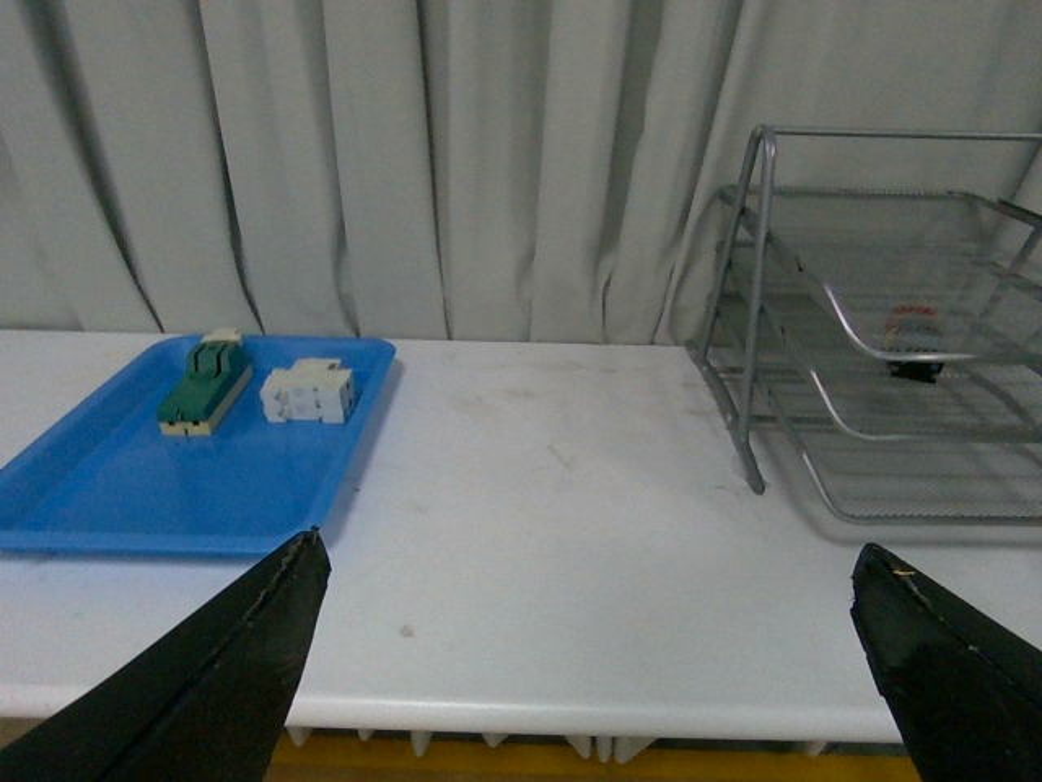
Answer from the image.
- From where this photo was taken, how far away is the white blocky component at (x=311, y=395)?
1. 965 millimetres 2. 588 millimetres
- 2
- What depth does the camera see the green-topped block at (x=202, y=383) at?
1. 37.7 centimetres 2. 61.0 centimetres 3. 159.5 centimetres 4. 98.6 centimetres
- 2
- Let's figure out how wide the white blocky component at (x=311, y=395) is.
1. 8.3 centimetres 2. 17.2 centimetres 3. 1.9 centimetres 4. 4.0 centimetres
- 1
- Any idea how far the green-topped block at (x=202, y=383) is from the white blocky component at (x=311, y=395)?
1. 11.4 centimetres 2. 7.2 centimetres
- 1
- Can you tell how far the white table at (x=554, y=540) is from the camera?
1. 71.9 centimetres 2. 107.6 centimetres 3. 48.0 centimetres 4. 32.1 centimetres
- 3
